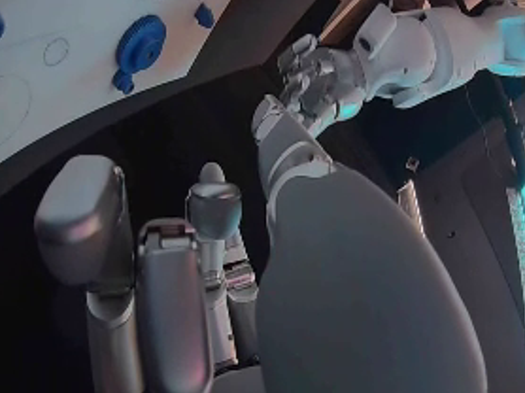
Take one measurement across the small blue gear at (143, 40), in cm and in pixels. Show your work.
Actual size ~ 5.8 cm
Edges: (127, 73), (156, 16)
Apparent size = sqrt((156 - 127)**2 + (73 - 16)**2) = 64 px
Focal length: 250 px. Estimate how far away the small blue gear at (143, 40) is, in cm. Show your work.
Distance from the camera = focal length * actual size / apparent size = 250 * 5.8 / 64 = 22.7 cm
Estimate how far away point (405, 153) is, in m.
2.817
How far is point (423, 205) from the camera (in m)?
2.425
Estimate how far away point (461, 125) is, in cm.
248.9
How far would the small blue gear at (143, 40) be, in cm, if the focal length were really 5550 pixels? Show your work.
Distance from the camera = focal length * actual size / apparent size = 5550 * 5.8 / 64 = 503.0 cm
